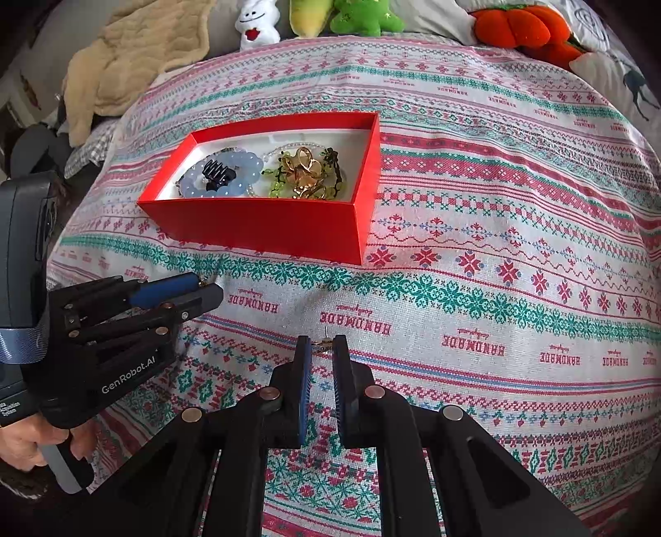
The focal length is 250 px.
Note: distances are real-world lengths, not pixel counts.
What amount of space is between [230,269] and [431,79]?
0.339 metres

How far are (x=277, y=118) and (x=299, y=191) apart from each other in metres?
0.081

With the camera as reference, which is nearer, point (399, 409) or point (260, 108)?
point (399, 409)

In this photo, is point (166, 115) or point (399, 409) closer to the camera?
point (399, 409)

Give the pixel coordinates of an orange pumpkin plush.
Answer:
(525,24)

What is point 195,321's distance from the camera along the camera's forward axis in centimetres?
16.5

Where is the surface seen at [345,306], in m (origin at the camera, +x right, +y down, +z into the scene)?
(0.013, 0.016, 0.145)

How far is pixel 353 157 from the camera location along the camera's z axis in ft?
0.500

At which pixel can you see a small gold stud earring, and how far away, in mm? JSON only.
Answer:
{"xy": [324, 341], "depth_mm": 140}

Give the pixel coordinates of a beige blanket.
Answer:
(136,57)

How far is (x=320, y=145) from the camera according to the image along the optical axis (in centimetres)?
16.6

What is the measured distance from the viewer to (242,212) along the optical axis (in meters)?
0.141

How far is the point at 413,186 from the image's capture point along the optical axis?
0.184 metres

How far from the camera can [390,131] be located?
7.98 inches

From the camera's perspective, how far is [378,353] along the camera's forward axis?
0.134m

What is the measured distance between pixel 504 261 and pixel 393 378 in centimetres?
10.2

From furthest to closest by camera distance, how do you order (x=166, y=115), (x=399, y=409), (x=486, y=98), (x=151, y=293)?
(x=166, y=115), (x=486, y=98), (x=151, y=293), (x=399, y=409)

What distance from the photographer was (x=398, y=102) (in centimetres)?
22.6

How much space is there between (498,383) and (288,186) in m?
0.176

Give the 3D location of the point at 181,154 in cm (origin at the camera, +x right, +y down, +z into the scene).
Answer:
(-13.5, -11.9, 19.4)
